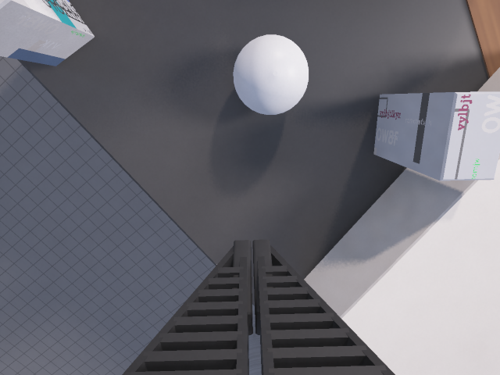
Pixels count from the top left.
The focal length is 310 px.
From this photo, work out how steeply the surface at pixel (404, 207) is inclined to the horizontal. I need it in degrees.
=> 90°
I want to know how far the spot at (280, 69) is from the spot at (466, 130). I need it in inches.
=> 3.3 inches
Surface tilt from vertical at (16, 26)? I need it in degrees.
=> 0°
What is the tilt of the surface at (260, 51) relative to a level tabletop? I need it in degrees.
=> 38°
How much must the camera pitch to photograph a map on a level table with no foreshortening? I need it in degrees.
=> 16°
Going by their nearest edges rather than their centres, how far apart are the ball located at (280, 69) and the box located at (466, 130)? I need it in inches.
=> 1.9 inches
